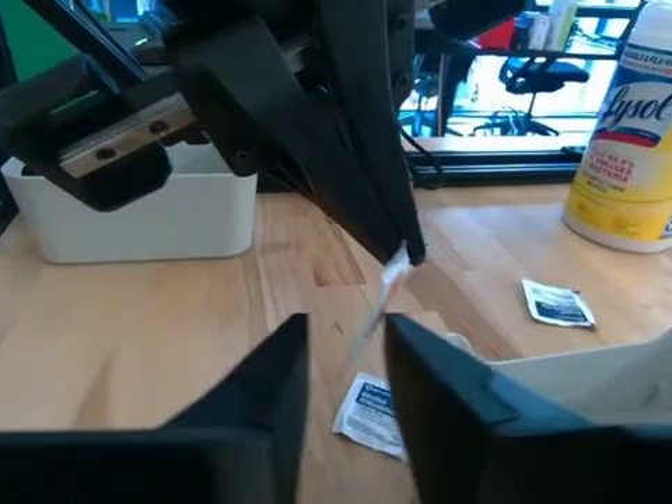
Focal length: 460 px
For this image, determine the depth of the spot at x=611, y=282. (Unit: cm) No need to be exact. Leave out the unit.

42

Distance of the spot at x=203, y=389 from the lens (cm)? No need to be exact. Leave out the unit.

28

Depth to the spot at x=240, y=352, please. (Unit: cm) No need to be exact. Leave out the unit.

31

Okay, how far behind the spot at x=91, y=385 does the spot at x=205, y=212 sit (cm)? No need to be exact. Leave out the unit.

10

Is the spot at x=244, y=35 nearer the camera than the spot at x=531, y=44, or is it the reverse?

spot at x=244, y=35

How far is it from the spot at x=531, y=44 over to the spot at x=205, y=212 (cm)? No need to be exact. Leave out the unit.

228

